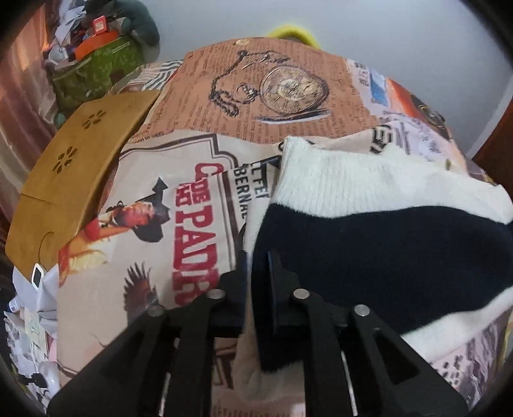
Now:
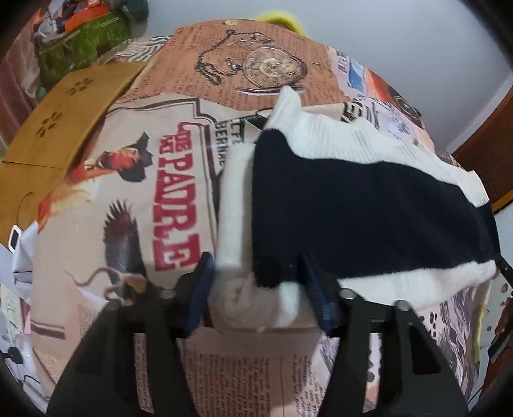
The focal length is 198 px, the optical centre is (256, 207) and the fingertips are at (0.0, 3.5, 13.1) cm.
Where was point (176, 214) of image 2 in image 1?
[197, 279]
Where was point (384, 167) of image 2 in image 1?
[414, 212]
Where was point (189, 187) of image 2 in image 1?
[209, 247]
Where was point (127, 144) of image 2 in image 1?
[141, 195]
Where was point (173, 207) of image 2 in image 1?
[194, 272]
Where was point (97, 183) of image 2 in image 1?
[113, 243]
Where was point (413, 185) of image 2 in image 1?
[446, 226]
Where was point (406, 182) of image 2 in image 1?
[439, 224]
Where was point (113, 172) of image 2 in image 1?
[128, 230]
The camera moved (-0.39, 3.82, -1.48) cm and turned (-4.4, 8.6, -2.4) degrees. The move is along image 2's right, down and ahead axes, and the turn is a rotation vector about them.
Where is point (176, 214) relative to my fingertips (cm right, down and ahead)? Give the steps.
Same point in image 1: (197, 279)
Lens distortion: too large to triangulate
Depth ≈ 15.3 cm
Right of the camera ≈ -6.6 cm
Down from the camera ≈ 0.6 cm
From the fingertips = (right, down, depth) - fingertips = (-6.6, 0.6, 15.3) - (0.0, 3.5, 13.1) = (-6.6, -2.9, 2.2) cm
Would closing now pinch that exact spot? no
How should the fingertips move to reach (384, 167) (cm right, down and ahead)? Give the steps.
Same point in image 1: (414, 212)
Lens distortion: too large to triangulate
Depth ≈ 16.6 cm
Right of the camera ≈ 12.8 cm
Down from the camera ≈ -4.0 cm
From the fingertips = (right, down, depth) - fingertips = (12.8, -4.0, 16.6) - (0.0, 3.5, 13.1) = (12.8, -7.5, 3.5) cm
Would closing now pinch that exact spot? no
